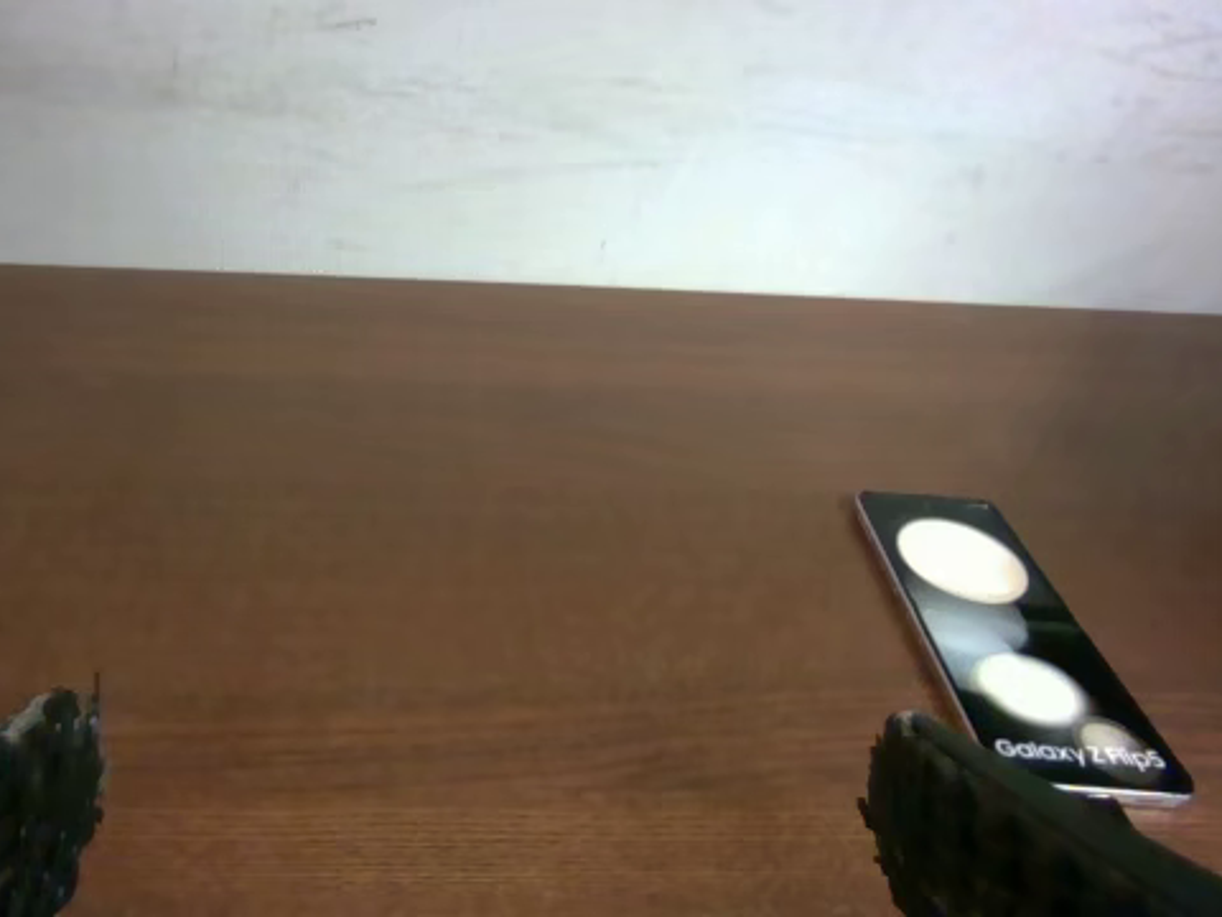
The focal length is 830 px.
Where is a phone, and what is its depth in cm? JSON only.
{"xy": [1050, 711], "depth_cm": 31.2}
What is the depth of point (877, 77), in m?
0.553
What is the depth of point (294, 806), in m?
0.269
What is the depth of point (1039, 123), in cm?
57.6
